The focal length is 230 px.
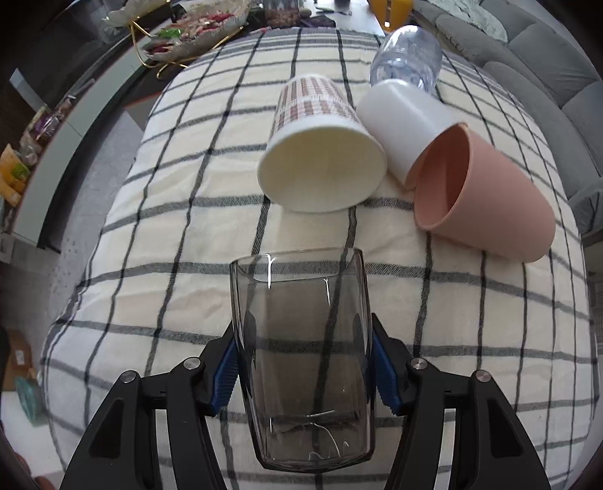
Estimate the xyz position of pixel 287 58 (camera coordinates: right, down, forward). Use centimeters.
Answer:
(-2.2, -25.2, 21.2)

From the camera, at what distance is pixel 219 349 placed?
8.4 centimetres

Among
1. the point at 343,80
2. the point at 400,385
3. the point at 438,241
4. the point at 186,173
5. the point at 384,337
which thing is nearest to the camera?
the point at 400,385

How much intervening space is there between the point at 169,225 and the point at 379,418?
205mm

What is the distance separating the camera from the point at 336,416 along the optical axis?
2.98 inches

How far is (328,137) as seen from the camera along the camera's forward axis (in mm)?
97

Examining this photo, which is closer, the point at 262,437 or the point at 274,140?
the point at 262,437

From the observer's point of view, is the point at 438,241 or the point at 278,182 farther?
the point at 438,241

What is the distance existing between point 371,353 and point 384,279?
6.5 cm

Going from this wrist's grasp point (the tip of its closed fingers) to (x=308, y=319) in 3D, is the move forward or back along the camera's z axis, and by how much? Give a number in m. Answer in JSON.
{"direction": "back", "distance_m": 0.044}

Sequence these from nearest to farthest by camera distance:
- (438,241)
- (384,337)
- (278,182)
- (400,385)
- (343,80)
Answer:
(400,385) < (384,337) < (278,182) < (438,241) < (343,80)

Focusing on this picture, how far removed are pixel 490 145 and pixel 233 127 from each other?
0.661 feet

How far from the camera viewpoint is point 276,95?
0.623ft

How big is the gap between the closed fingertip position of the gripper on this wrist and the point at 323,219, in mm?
68

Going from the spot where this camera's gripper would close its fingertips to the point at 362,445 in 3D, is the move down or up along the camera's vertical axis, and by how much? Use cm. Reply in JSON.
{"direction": "down", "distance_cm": 4.0}

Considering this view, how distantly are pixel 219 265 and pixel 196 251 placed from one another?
2.2cm

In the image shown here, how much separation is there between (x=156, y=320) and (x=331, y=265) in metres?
0.135

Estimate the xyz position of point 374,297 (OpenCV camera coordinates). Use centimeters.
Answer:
(4.4, 2.4, 13.9)

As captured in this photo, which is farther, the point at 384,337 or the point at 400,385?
the point at 384,337

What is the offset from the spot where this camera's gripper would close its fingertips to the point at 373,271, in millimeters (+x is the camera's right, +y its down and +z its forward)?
(43, -29, 14)

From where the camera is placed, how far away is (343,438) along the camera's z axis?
0.234ft

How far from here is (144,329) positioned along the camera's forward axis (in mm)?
138

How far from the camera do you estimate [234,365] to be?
0.090 meters

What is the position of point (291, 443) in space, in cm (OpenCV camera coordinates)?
(-0.5, 7.4, 7.2)

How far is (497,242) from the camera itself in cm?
11.1

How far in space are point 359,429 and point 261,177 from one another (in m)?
0.130

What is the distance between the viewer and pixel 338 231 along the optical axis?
15.1 cm
